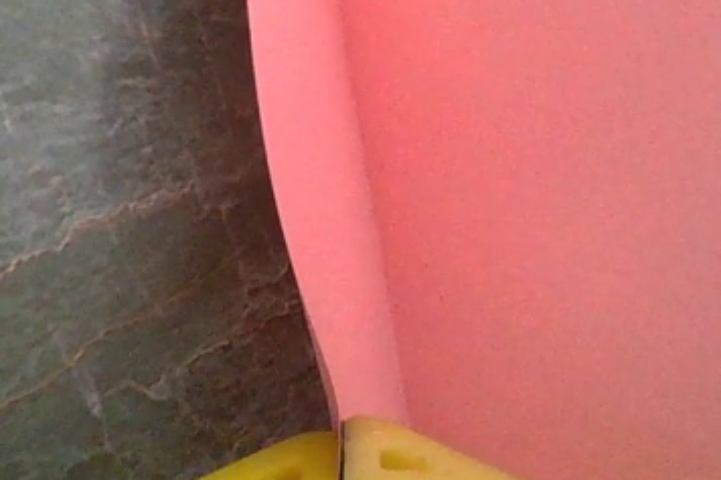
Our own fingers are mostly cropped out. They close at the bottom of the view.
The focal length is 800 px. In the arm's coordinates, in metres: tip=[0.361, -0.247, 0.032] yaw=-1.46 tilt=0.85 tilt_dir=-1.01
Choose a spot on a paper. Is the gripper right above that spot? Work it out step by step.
Paper: pixel (622, 146)
Spot straight below the gripper: (263, 418)
Offset right in the image ≈ 0.028 m
Offset up in the image ≈ 0.036 m
Image right, in the arm's axes = (cos(yaw), sin(yaw)) = (cos(-1.46), sin(-1.46)) = (0.111, -0.994)
Image up, in the arm's axes = (-sin(yaw), cos(yaw)) = (0.994, 0.111)
Move = offset right * image right + offset up * image up = 0.028 * (0.111, -0.994) + 0.036 * (0.994, 0.111) = (0.039, -0.024) m
Goal = tip + move = (0.361, -0.247) + (0.039, -0.024) = (0.400, -0.271) m
Distance to move = sqrt(0.039^2 + (-0.024)^2) = 0.046 m
Lined up (within 0.02 m)? 0.046 >= 0.02, so no
